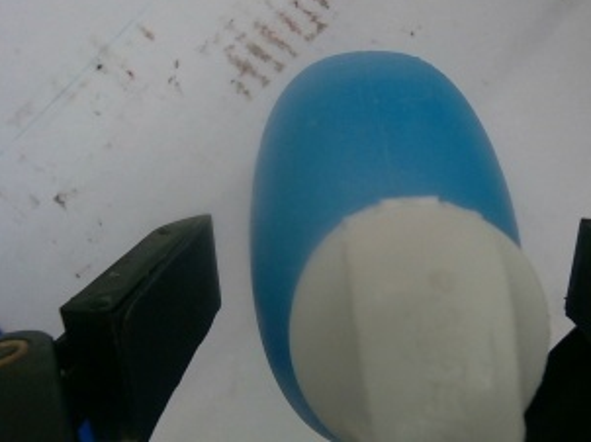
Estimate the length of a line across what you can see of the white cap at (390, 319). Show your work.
True size ≈ 3.0 cm
Endpoints: (292, 319), (546, 319)
Apparent size = 546 - 292 = 254 px
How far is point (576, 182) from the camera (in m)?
0.25
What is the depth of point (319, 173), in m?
0.07
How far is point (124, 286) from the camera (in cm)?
6.7
